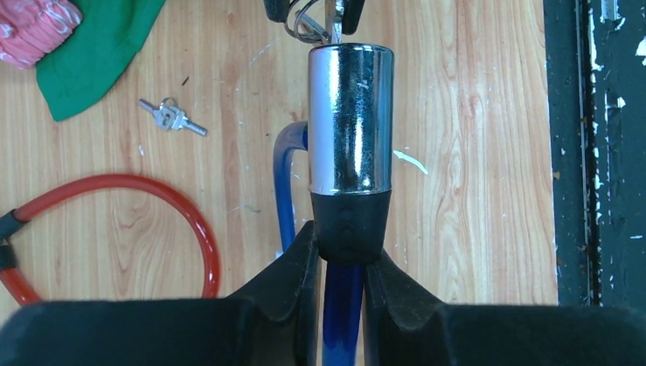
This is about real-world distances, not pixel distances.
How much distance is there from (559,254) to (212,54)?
34.1 cm

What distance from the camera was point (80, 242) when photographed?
1.196 ft

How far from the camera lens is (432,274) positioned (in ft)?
0.988

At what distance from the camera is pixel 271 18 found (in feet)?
0.340

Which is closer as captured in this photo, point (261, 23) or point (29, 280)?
point (261, 23)

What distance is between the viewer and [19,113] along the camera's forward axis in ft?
1.249

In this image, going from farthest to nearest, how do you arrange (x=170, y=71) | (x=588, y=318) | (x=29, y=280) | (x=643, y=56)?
(x=29, y=280) > (x=170, y=71) > (x=643, y=56) > (x=588, y=318)

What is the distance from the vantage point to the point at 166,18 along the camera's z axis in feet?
1.159

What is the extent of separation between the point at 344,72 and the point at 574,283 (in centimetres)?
29.5

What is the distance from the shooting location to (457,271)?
297mm

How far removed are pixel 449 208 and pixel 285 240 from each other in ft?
0.445

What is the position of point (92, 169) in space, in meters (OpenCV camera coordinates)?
(-0.214, -0.013, 0.364)

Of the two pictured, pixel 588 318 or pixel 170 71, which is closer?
pixel 588 318

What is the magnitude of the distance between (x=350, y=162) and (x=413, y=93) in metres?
0.228

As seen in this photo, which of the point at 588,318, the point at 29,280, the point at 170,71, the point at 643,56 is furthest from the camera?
the point at 29,280

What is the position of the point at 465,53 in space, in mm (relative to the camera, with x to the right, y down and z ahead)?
(116, -105, 301)

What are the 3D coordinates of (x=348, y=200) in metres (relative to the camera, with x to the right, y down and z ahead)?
(0.007, 0.005, 0.102)

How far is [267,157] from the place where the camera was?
0.331 m

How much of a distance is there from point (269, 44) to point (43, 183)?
0.254 meters

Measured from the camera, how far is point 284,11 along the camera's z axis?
102mm

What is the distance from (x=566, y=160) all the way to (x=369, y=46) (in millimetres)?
273

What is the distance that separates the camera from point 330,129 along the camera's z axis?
101mm

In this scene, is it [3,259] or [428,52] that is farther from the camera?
[3,259]
